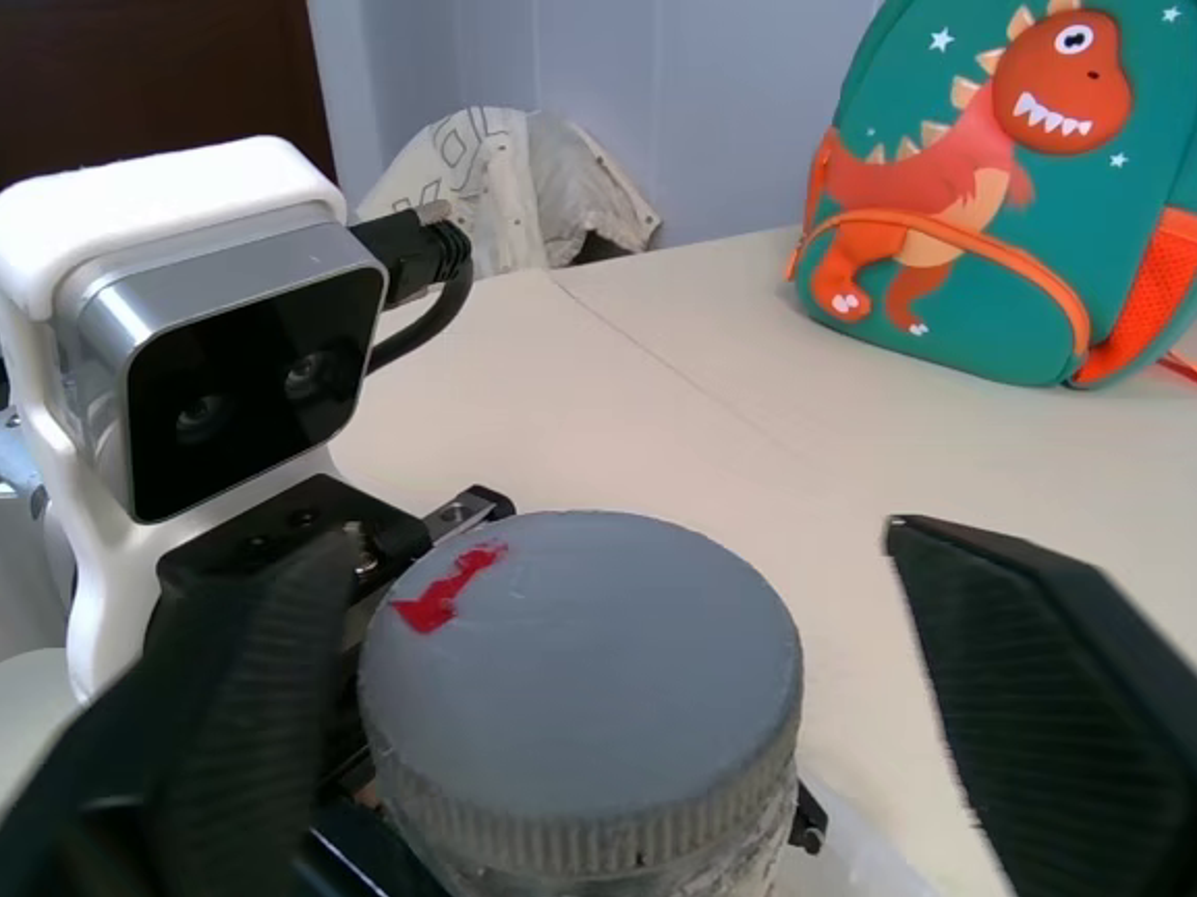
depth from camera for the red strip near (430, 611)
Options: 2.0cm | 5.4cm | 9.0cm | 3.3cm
9.0cm
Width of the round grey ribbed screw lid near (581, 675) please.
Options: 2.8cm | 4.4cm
4.4cm
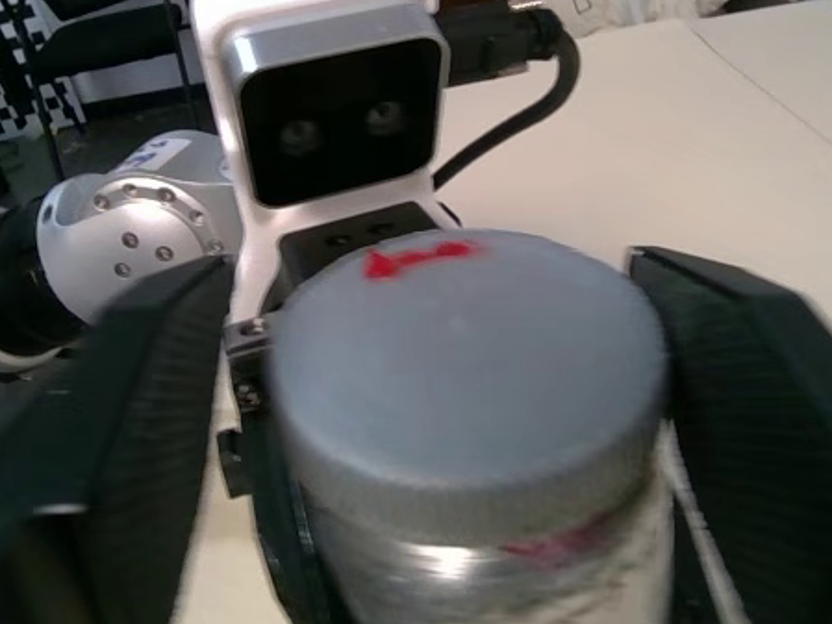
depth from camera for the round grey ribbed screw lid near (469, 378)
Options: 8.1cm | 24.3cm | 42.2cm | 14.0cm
8.1cm
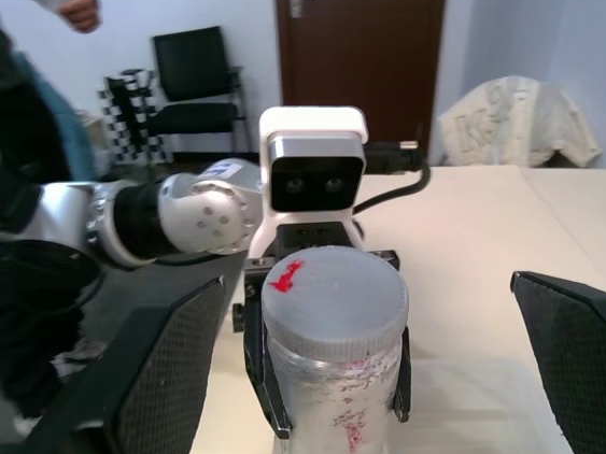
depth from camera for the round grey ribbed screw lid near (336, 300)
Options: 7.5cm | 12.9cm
12.9cm
